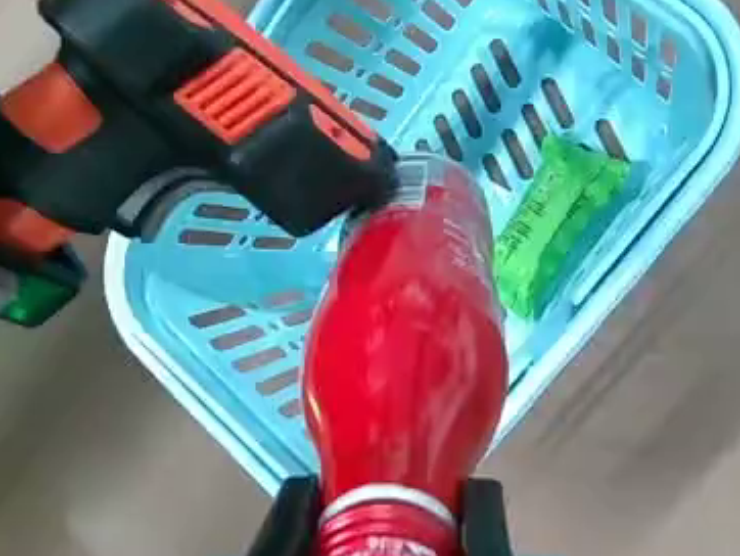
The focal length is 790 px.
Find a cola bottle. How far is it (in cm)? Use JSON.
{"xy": [399, 338], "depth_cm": 16.3}
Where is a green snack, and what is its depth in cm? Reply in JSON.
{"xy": [552, 219], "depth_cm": 50.4}
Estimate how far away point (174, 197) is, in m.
0.224
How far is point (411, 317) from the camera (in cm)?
16.7
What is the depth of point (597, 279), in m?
0.363
